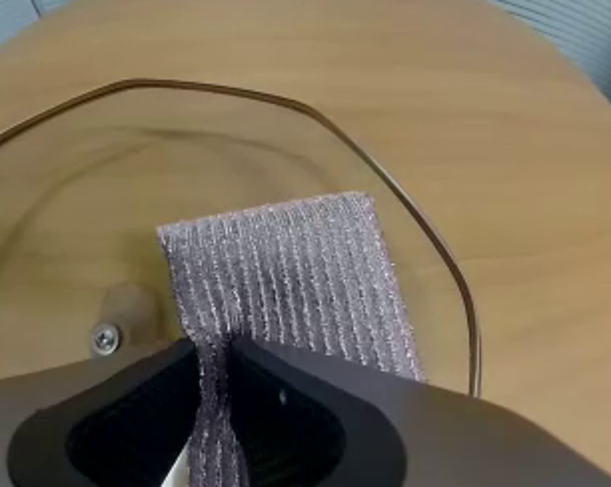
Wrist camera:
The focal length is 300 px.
the lid @ 60,188/point 202,110 farther from lens = point 202,110
